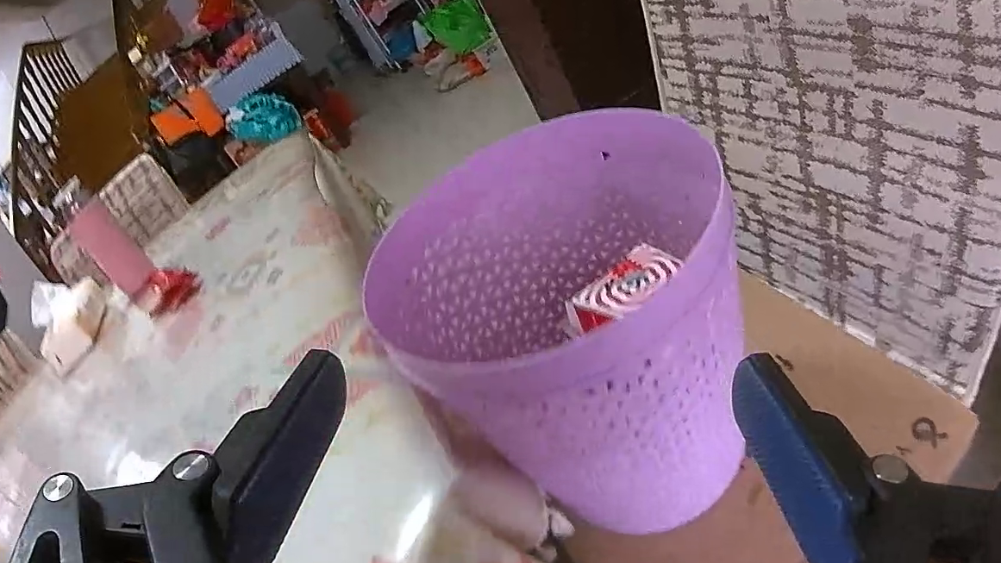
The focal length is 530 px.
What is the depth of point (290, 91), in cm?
294.0
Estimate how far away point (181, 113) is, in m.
2.44
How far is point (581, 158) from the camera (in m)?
0.37
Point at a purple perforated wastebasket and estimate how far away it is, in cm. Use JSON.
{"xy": [622, 421], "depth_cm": 23.0}
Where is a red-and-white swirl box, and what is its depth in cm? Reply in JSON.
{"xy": [645, 269], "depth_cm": 33.6}
